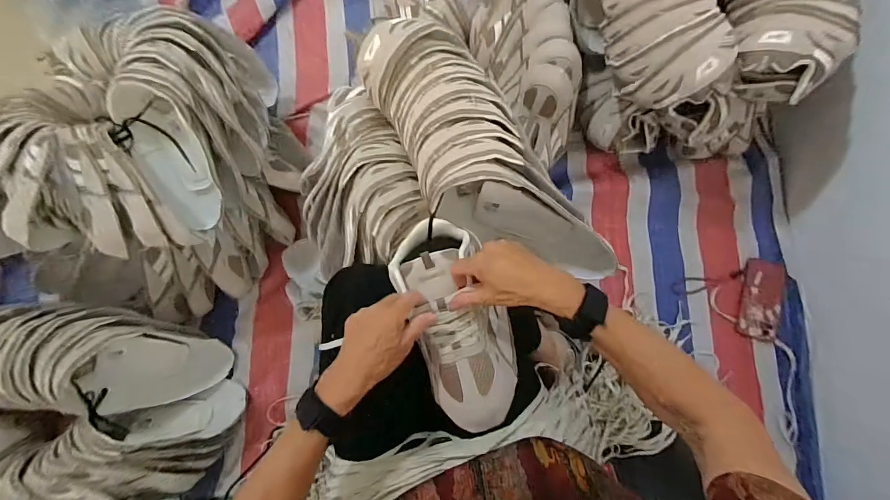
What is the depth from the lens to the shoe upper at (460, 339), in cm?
48.1
